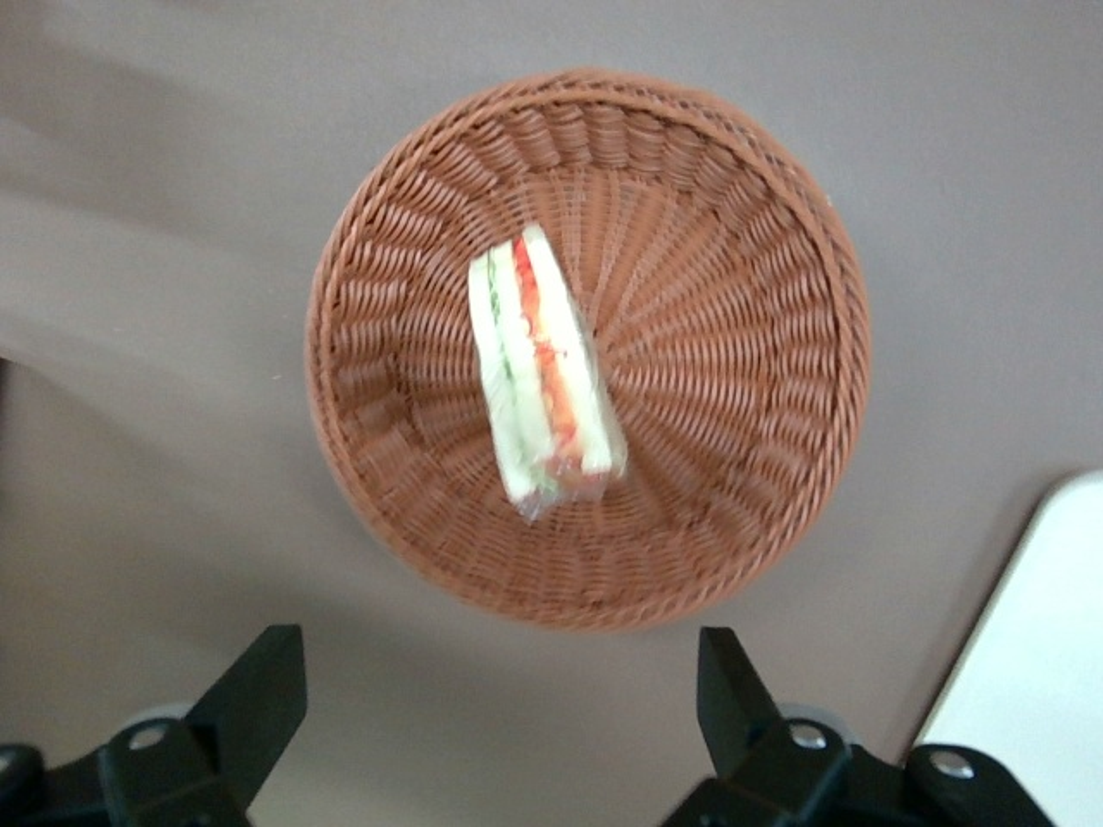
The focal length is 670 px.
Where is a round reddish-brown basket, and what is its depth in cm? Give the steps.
Position in the image: (740, 278)
Edges: (307, 349), (869, 349)
Size in pixels = 869 - 307 = 562 px
Physical size ≈ 28.9 cm
Depth = focal length · physical size / size in pixels = 670 · 28.9 / 562 = 34.5 cm
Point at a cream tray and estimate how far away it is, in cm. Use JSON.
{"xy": [1034, 655], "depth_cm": 42.0}
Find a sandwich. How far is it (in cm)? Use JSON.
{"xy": [542, 383], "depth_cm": 29.6}
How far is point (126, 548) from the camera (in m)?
0.448
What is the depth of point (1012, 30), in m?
0.348
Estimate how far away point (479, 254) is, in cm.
38.1
